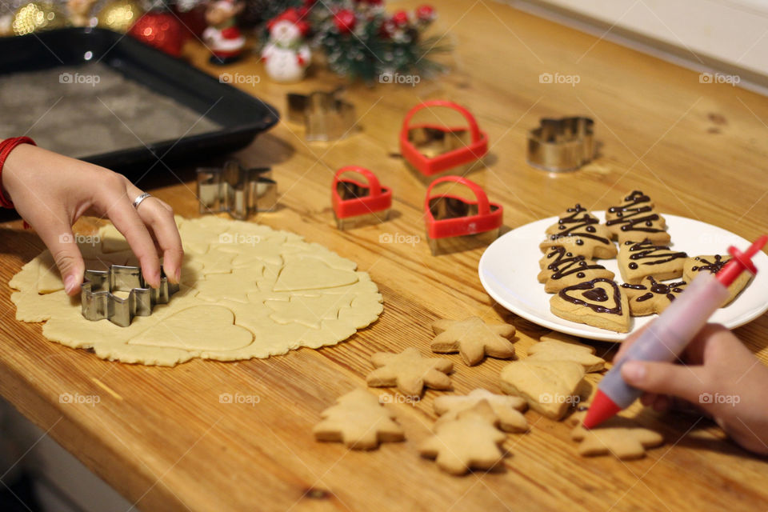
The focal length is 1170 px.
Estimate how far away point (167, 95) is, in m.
1.056
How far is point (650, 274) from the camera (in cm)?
77.6
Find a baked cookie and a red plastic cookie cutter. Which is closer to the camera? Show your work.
Baked cookie: at (358, 422), depth ≈ 66.4 cm
Red plastic cookie cutter: at (442, 142), depth ≈ 102.0 cm
Depths: 66.4 < 102.0
Closer to the camera: baked cookie
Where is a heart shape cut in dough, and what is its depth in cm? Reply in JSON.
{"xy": [197, 331], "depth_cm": 74.6}
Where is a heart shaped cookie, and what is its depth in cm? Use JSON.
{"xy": [594, 305], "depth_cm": 73.2}
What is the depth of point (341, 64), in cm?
115.1
